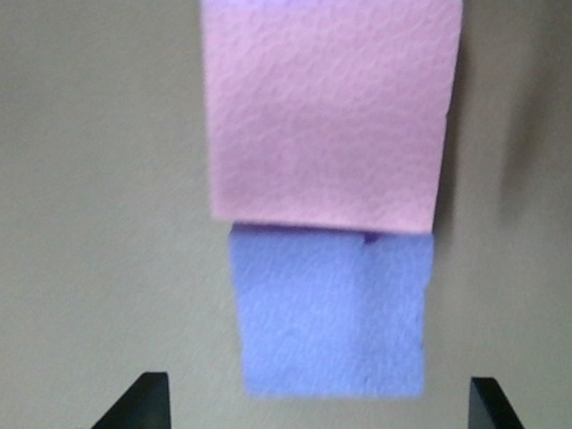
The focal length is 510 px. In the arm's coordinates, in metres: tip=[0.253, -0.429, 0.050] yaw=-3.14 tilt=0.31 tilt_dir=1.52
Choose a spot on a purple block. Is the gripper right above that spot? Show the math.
Purple block: pixel (333, 311)
Going straight down, the gripper lands at: (322, 380)
Gap right in the image ≈ 0.005 m
Gap up in the image ≈ 0.029 m
Image right, in the arm's axes = (cos(yaw), sin(yaw)) = (cos(-3.14), sin(-3.14)) = (-1.000, -0.002)
Image up, in the arm's axes = (-sin(yaw), cos(yaw)) = (0.002, -1.000)
Move = gap right × image right + gap up × image up = 0.005 × (-1.000, -0.002) + 0.029 × (0.002, -1.000) = (-0.005, -0.029) m
Goal = tip + move = (0.253, -0.429) + (-0.005, -0.029) = (0.248, -0.458) m
Distance to move = √((-0.005)² + (-0.029)²) = 0.029 m
Lined up (within 0.02 m)? 0.029 ≥ 0.02, so no
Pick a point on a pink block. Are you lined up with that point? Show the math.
Pink block: pixel (329, 107)
Going straight down, the gripper lands at: (322, 380)
Gap right in the image ≈ 0.006 m
Gap up in the image ≈ 0.096 m
Image right, in the arm's axes = (cos(yaw), sin(yaw)) = (cos(-3.14), sin(-3.14)) = (-1.000, -0.002)
Image up, in the arm's axes = (-sin(yaw), cos(yaw)) = (0.002, -1.000)
Move = gap right × image right + gap up × image up = 0.006 × (-1.000, -0.002) + 0.096 × (0.002, -1.000) = (-0.006, -0.096) m
Goal = tip + move = (0.253, -0.429) + (-0.006, -0.096) = (0.247, -0.525) m
Distance to move = √((-0.006)² + (-0.096)²) = 0.096 m
Lined up (within 0.02 m)? 0.096 ≥ 0.02, so no
